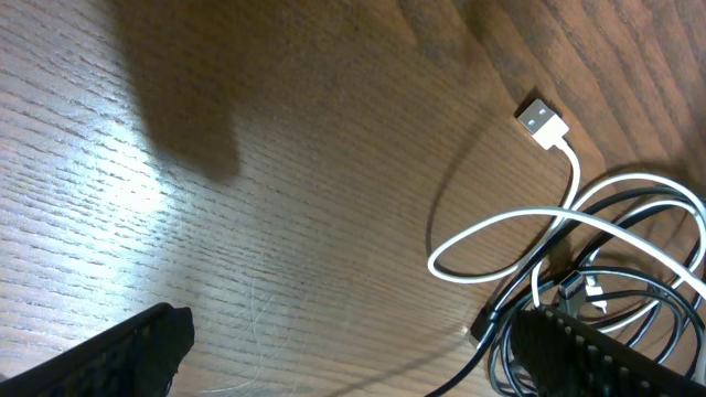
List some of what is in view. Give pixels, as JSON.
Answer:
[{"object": "white cable", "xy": [493, 220]}]

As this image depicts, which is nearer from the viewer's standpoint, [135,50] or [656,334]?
[135,50]

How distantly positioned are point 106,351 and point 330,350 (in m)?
0.144

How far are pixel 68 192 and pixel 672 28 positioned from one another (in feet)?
0.843

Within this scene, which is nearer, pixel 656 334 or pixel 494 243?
pixel 494 243

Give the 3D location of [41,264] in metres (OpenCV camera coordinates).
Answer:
(-0.114, 0.024, 0.129)

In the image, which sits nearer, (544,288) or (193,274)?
(193,274)

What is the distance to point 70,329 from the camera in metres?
0.145

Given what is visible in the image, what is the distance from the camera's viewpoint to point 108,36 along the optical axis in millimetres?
103

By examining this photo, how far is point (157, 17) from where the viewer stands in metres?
0.105

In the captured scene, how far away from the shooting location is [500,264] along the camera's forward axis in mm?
206

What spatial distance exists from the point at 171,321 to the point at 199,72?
7.6cm

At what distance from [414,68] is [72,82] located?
11.2 cm

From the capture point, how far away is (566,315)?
3.29 inches

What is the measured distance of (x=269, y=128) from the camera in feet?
0.427

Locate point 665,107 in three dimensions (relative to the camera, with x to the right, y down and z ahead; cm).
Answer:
(16.3, -4.8, 18.6)

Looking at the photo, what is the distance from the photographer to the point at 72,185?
4.72 inches

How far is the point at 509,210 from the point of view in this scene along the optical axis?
0.187 meters
